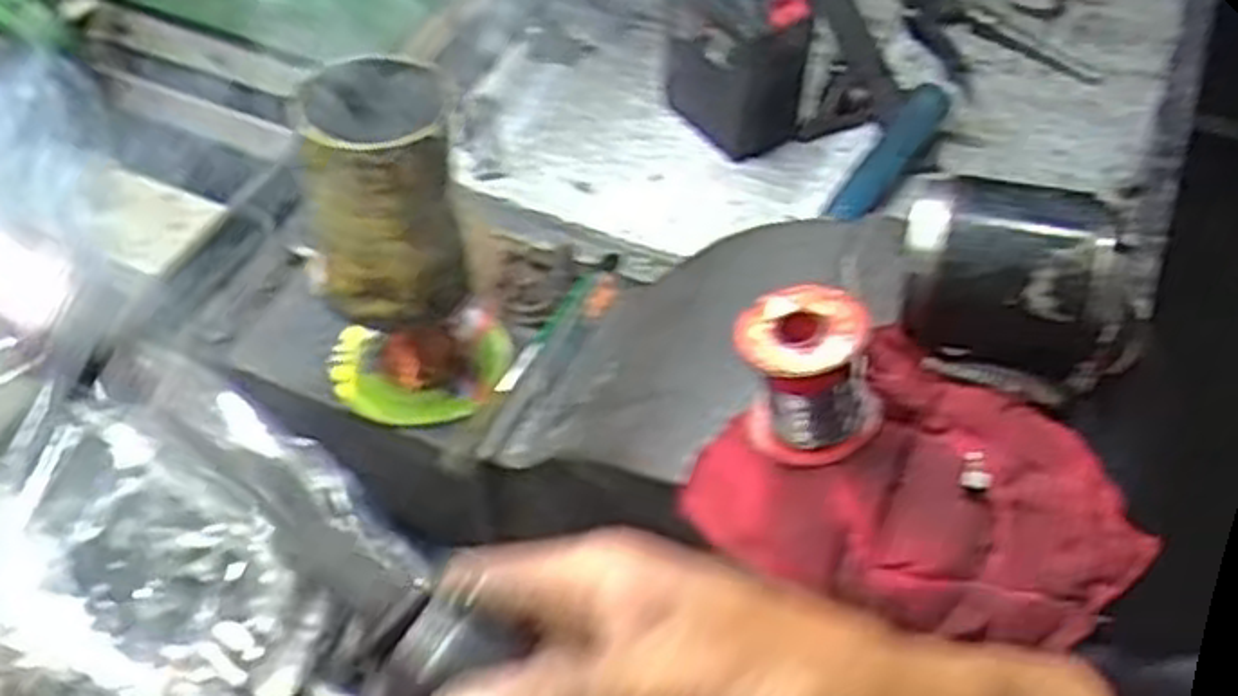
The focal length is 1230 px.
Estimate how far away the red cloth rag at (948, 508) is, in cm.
49.8
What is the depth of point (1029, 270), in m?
0.494
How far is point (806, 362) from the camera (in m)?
0.474
